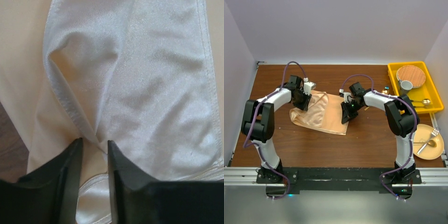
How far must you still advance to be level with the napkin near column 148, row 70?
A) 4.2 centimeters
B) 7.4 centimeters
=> A
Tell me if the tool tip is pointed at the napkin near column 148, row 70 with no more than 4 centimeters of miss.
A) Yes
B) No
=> B
